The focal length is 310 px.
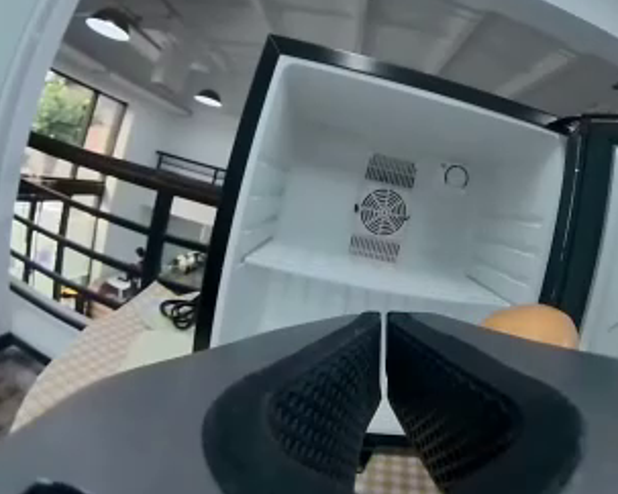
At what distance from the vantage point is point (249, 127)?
1.072 feet

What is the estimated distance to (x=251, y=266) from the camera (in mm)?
433

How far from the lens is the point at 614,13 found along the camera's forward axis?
0.77 meters

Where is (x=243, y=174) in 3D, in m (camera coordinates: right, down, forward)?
(-0.073, -0.077, 0.336)

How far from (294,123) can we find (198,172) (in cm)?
498.8

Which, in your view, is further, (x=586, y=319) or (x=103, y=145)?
(x=103, y=145)

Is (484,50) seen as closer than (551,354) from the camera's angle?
No

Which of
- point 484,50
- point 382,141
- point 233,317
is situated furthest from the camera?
point 484,50

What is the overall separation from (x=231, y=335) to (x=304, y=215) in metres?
0.24

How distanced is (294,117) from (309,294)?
30.6cm

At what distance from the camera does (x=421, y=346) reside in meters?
0.09

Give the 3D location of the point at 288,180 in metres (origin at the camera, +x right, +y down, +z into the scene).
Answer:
(-0.037, -0.113, 0.533)

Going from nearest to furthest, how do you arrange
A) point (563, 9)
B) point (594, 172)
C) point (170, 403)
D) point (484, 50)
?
point (170, 403)
point (594, 172)
point (563, 9)
point (484, 50)

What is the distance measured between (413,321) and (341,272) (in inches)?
13.65

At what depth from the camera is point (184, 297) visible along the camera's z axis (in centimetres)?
71.7

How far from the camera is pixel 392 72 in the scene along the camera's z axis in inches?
11.75

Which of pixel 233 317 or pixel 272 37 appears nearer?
pixel 272 37

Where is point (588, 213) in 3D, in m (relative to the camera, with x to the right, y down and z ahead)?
(0.308, -0.020, 0.258)

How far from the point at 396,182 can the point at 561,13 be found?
4.663ft

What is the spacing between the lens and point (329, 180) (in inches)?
21.03

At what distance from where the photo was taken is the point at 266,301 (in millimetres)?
568

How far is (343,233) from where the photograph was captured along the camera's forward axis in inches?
21.62

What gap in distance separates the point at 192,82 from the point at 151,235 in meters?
4.18
